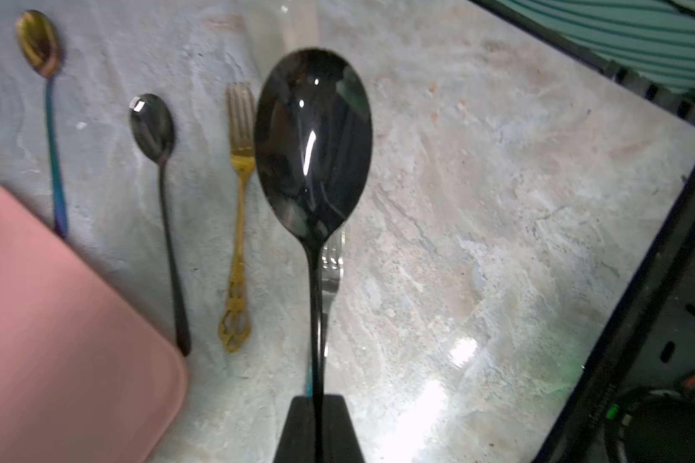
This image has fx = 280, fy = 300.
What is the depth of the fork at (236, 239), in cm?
23.8
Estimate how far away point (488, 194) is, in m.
0.24
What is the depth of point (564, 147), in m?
0.25
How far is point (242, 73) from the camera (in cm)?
27.8
